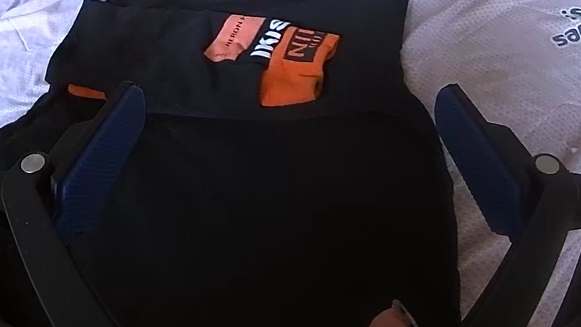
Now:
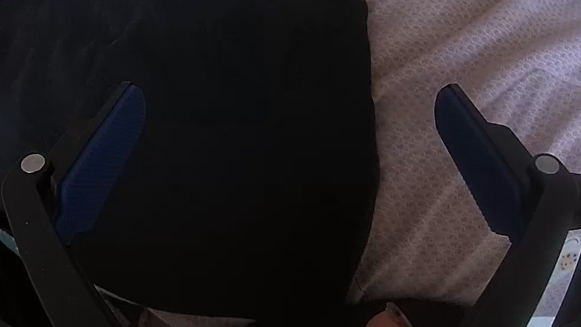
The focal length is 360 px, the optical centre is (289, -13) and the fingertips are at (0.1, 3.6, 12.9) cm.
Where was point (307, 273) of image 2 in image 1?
out of view
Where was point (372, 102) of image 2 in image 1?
[457, 272]
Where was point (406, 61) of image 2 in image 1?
[487, 234]
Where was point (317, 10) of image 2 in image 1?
[405, 186]
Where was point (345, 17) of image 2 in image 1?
[434, 195]
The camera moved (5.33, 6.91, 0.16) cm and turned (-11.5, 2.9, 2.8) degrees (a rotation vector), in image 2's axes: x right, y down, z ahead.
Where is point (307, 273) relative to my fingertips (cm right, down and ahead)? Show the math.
Same point in image 1: out of view, so can't triangulate
Depth by eye ~ 12.4 cm
Right of the camera ~ 0.8 cm
Down from the camera ~ 12.8 cm
From the fingertips = (right, down, depth) - fingertips = (0.8, 12.8, 12.4) - (0.1, 3.6, 12.9) = (0.7, 9.2, -0.5) cm
Is that point where the fingertips would close? no
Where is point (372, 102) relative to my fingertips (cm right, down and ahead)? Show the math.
Same point in image 1: (457, 272)
Lens distortion: too large to triangulate
Depth by eye ~ 16.7 cm
Right of the camera ~ 4.0 cm
Down from the camera ~ 5.6 cm
From the fingertips = (right, down, depth) - fingertips = (4.0, 5.6, 16.7) - (0.1, 3.6, 12.9) = (3.9, 2.0, 3.8) cm
Is that point where the fingertips would close? no
